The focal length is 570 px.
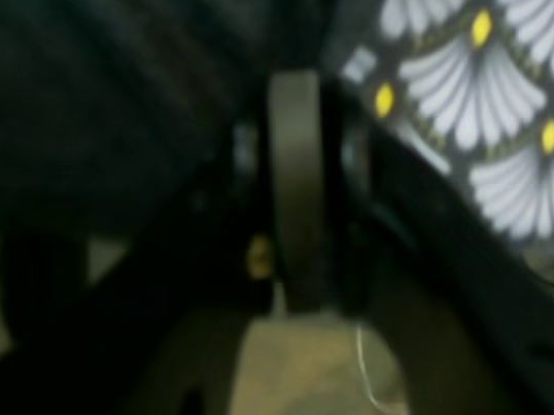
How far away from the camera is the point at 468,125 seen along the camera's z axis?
0.120 metres

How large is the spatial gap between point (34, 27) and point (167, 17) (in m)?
0.027

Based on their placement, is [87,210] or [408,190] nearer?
[408,190]

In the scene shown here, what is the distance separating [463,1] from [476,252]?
2.47 inches

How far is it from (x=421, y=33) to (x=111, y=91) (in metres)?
0.063

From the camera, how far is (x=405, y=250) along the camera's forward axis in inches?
2.98

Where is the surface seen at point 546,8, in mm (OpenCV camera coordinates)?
(56, -41, 111)

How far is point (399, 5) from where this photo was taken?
0.357 ft

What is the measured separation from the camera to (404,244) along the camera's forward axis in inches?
3.00

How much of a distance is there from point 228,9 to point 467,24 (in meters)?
0.049

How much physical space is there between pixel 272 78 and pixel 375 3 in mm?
28

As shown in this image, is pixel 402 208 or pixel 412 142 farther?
pixel 412 142

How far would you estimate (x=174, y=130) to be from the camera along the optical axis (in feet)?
0.370

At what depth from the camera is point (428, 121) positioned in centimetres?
11.9

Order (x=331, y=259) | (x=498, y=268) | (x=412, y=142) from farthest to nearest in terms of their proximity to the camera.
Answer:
1. (x=412, y=142)
2. (x=331, y=259)
3. (x=498, y=268)

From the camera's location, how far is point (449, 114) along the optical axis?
0.118 m

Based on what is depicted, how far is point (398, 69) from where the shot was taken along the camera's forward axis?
0.114 meters

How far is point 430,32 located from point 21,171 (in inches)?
3.46

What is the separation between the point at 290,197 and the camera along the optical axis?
3.70 inches

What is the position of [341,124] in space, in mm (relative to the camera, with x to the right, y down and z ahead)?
(11, -14, 94)

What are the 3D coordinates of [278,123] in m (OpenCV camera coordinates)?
(0.000, -0.014, 0.092)

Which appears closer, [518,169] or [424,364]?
[424,364]

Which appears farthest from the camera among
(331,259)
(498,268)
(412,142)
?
(412,142)
